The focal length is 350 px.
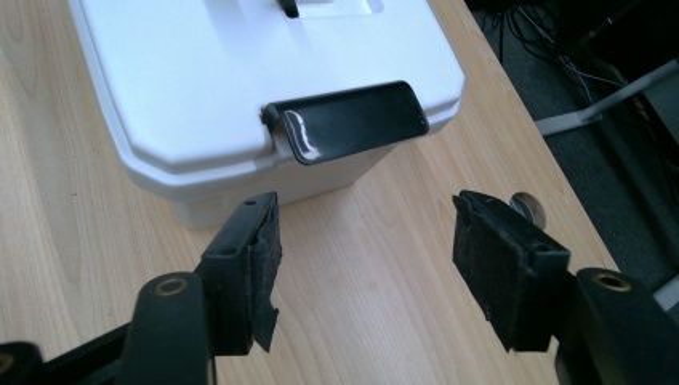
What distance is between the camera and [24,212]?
8.98 inches

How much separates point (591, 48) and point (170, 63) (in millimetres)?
2078

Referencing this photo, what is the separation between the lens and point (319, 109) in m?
0.147

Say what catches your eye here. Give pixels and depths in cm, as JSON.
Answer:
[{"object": "black latch", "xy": [348, 121], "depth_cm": 15.0}]

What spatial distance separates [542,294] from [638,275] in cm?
168.9

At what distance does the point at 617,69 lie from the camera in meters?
1.638

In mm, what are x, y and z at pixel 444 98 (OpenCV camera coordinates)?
(59, -52, 193)

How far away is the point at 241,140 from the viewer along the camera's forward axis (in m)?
0.149

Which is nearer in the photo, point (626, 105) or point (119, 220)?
point (119, 220)

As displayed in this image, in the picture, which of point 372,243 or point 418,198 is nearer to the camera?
point 372,243

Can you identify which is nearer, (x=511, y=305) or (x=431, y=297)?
(x=511, y=305)

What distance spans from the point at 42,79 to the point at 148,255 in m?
0.156

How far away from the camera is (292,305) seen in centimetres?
26.5

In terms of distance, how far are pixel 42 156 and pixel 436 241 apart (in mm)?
318

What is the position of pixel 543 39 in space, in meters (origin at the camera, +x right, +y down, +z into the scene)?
(0.937, -0.699, 1.582)

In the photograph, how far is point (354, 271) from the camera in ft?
0.950

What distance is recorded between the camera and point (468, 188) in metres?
0.360

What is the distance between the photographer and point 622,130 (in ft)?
5.173
